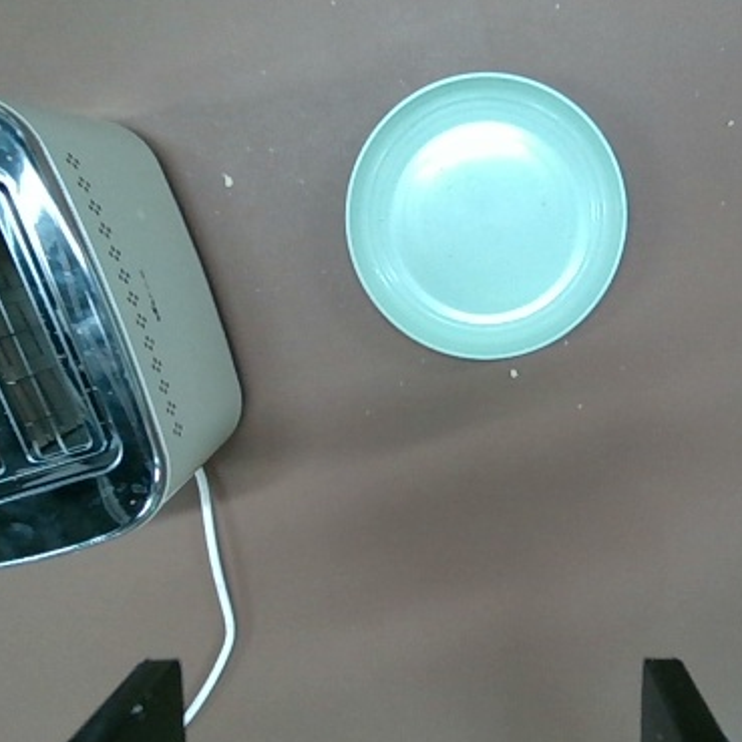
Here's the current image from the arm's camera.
Which direction, right or left, gets the blue plate at (487, 206) over to the toaster at (41, 226)?
a) right b) left
b

Quick check: is the blue plate at (487, 206) less than 400 mm wide?
a) Yes b) No
a

